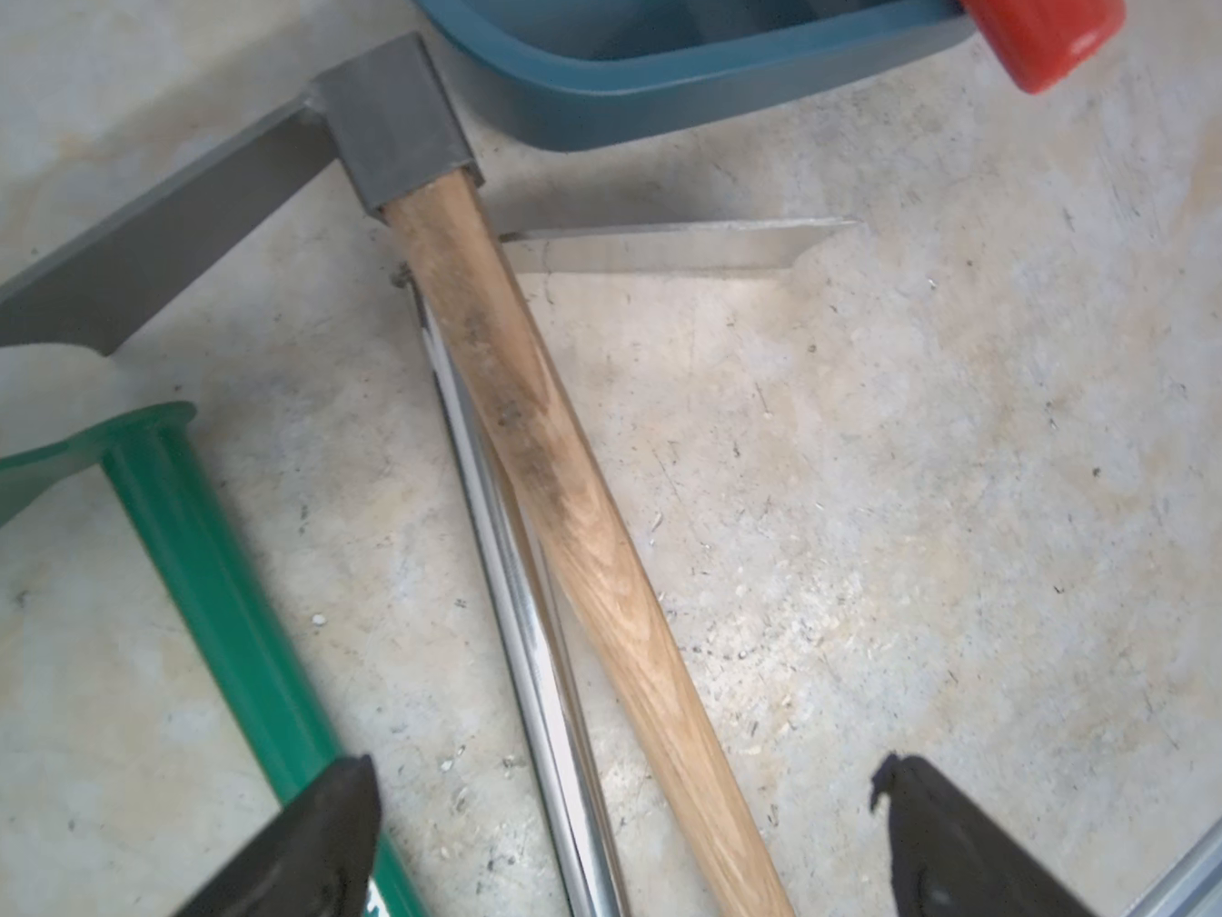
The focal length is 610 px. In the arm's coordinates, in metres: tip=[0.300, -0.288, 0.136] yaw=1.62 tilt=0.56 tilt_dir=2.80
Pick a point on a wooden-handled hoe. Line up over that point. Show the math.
Wooden-handled hoe: at (568, 493)
Going straight down, the gripper lands at: (536, 608)
Gap right in the image ≈ 0.006 m
Gap up in the image ≈ 0.036 m
Image right, in the arm's axes = (cos(yaw), sin(yaw)) = (cos(1.62), sin(1.62)) = (-0.049, 0.999)
Image up, in the arm's axes = (-sin(yaw), cos(yaw)) = (-0.999, -0.049)
Move = gap right · image right + gap up · image up = 0.006 · (-0.049, 0.999) + 0.036 · (-0.999, -0.049) = (-0.036, 0.004) m
New position = tip + move = (0.300, -0.288) + (-0.036, 0.004) = (0.264, -0.284) m
Distance to move = √((-0.036)² + 0.004²) = 0.036 m
Lined up to begin with (within 0.02 m)? 0.036 ≥ 0.02, so no
